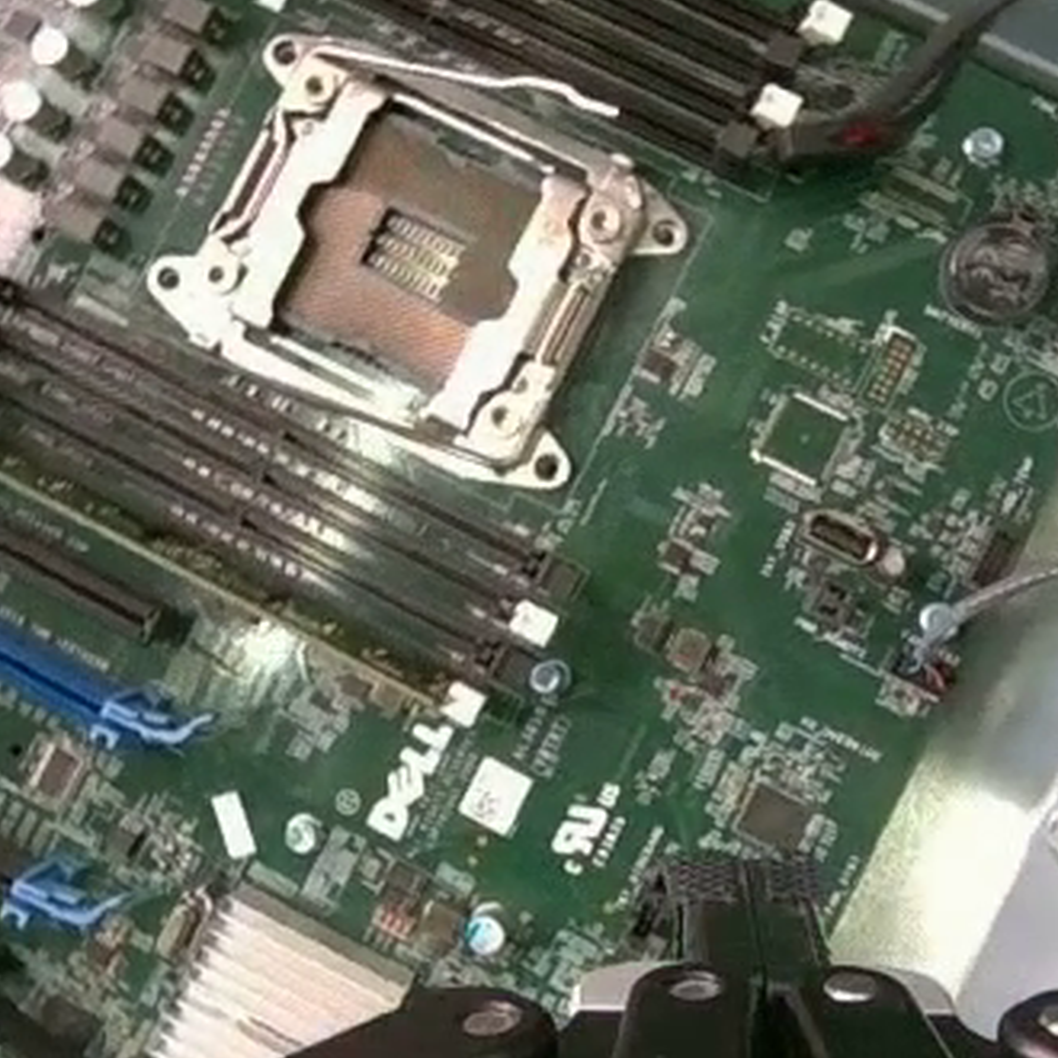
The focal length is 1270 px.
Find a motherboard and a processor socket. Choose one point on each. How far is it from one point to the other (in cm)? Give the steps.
Motherboard: pixel (296, 482), depth ≈ 27.1 cm
Processor socket: pixel (408, 258), depth ≈ 27.4 cm
Difference in the image plane ≈ 5.4 cm
Depth difference = 27.4 - 27.1 = 0.3 cm
Straight-line distance = √(difference in the image plane² + depth difference²) = √(5.4² + 0.3²) = 5.4 cm
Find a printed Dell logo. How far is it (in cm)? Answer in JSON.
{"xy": [389, 819], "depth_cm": 26.8}
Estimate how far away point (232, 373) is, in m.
0.275
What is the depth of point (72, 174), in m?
0.281
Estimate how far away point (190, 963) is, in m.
0.267
